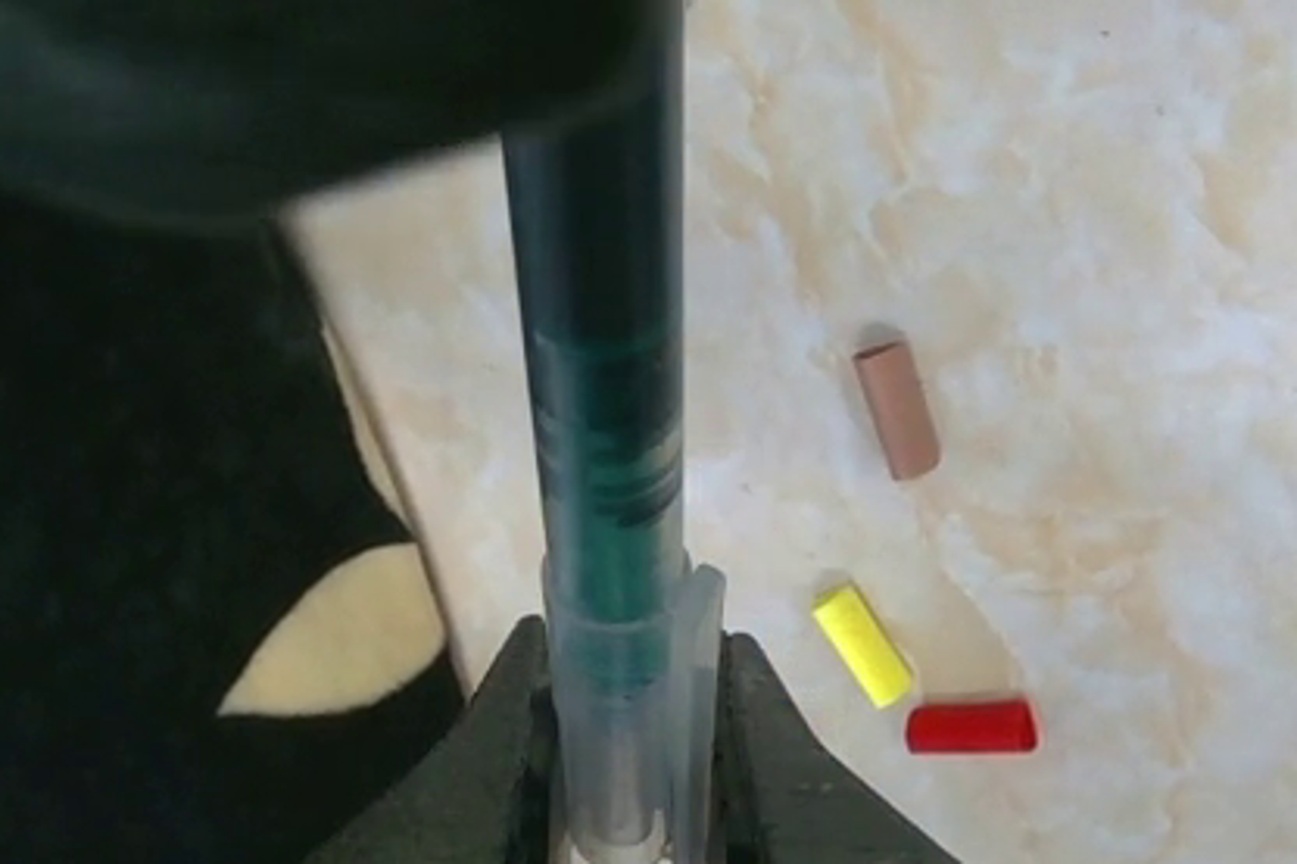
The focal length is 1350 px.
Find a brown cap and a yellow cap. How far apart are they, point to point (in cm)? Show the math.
Brown cap: at (883, 366), depth ≈ 30.4 cm
Yellow cap: at (874, 662), depth ≈ 33.4 cm
Gap across the image ≈ 7.1 cm
Depth gap = 33.4 - 30.4 = 3.0 cm
Total distance = √(gap across the image² + depth gap²) = √(7.1² + 3.0²) = 7.7 cm
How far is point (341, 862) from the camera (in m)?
0.085
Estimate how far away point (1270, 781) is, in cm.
30.0
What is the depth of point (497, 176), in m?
0.347
